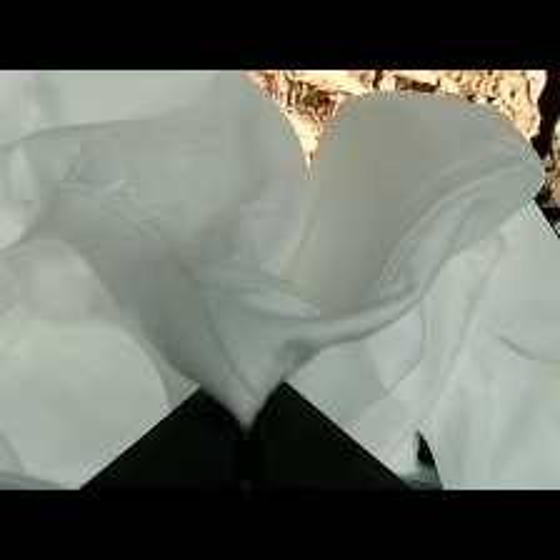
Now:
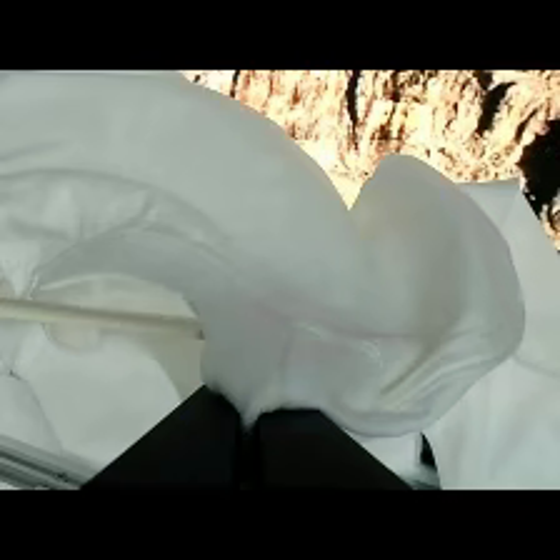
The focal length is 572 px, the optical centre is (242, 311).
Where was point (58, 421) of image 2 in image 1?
[18, 441]
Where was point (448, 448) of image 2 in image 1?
[445, 445]
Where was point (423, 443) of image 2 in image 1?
[421, 443]
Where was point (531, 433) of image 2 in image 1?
[531, 425]
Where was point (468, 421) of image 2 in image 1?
[465, 416]
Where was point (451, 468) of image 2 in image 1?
[448, 466]
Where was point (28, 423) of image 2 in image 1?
out of view
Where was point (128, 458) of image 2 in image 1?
on the gripper
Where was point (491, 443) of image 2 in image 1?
[489, 438]
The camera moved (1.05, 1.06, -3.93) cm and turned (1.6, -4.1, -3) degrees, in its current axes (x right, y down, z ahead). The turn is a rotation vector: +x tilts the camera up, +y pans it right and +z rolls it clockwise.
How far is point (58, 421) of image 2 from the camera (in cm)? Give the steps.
In image 1: (18, 441)
Lens distortion: small
With the camera's turn undone = (18, 441) rotated by (-1.6, 4.1, 3) degrees = (56, 444)
Disparity in y = 444 - 421 = 23 px
Pixels from centre = 444 - 311 = 133 px
Depth = (focal length * move down - pixels from centre * move ahead) / disparity = (572 * 1.06 - 133 * (-3.93)) / 23 = (606.32 - (-522.69)) / 23 = 1129.01 / 23 = 49.1 cm
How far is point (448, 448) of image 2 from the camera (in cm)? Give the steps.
In image 1: (445, 445)
Lens distortion: small
With the camera's turn undone = (445, 445) rotated by (-1.6, 4.1, 3) degrees = (486, 478)
Disparity in x = 486 - 448 = 38 px
Pixels from centre = 486 - 242 = 244 px
Depth = (focal length * move right - pixels from centre * move ahead) / disparity = (572 * 1.05 - 244 * (-3.93)) / 38 = (600.6 - (-958.92)) / 38 = 1559.52 / 38 = 41.0 cm
